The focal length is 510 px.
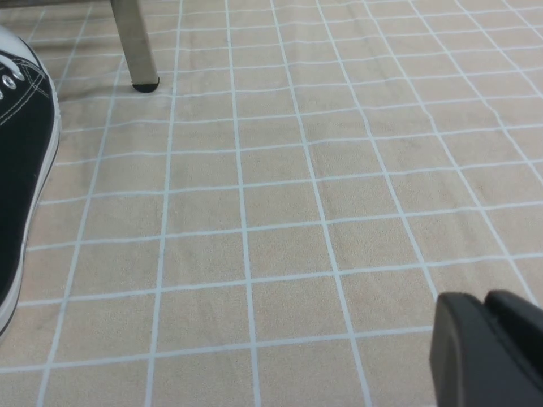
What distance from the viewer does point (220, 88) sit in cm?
43.4

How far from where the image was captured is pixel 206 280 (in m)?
0.284

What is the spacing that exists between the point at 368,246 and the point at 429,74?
0.209 meters

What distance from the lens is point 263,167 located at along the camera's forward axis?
0.356 m

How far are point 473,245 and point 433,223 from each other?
0.026 metres

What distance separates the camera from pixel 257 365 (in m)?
0.246

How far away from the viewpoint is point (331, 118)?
0.398 m

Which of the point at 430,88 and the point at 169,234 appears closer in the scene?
the point at 169,234

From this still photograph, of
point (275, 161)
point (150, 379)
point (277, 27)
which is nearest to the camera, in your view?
point (150, 379)

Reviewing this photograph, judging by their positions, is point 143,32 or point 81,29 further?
point 81,29

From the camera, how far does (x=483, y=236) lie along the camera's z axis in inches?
11.94

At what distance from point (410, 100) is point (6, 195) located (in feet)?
0.976

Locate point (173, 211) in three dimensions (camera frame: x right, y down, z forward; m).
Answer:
(-0.062, 0.005, 0.326)

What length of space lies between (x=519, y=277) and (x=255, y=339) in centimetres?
14.8

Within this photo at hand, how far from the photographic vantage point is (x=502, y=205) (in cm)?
32.2

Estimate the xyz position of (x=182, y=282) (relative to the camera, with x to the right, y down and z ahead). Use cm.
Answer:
(-4.9, 4.4, 28.4)

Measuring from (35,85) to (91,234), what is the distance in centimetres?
12.0

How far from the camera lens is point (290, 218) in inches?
12.54

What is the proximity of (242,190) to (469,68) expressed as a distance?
24.3 centimetres

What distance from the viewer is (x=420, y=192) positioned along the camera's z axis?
333mm

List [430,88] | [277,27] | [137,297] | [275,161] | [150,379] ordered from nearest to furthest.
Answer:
1. [150,379]
2. [137,297]
3. [275,161]
4. [430,88]
5. [277,27]

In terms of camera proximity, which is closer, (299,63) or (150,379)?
(150,379)

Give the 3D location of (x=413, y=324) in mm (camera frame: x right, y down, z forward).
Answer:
(72, 62, 260)
